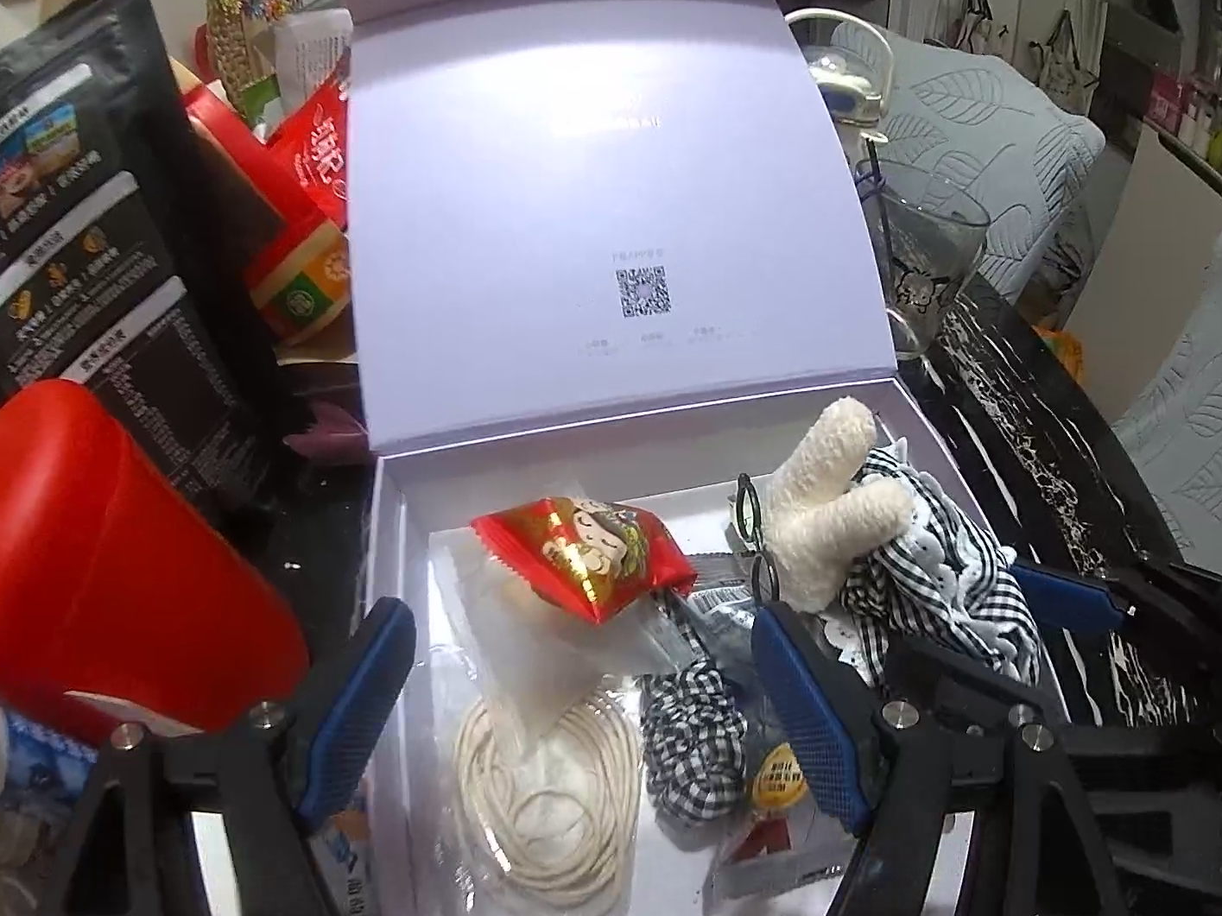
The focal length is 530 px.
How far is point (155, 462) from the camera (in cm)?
16.4
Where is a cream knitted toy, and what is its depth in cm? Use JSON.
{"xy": [832, 511], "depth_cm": 14.2}
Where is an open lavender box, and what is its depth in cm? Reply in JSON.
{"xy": [395, 571], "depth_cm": 17.7}
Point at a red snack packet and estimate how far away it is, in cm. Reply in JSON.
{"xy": [581, 554], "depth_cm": 13.5}
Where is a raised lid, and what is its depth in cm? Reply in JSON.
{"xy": [607, 226], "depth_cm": 18.8}
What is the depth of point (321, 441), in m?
0.233
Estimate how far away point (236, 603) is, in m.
0.151
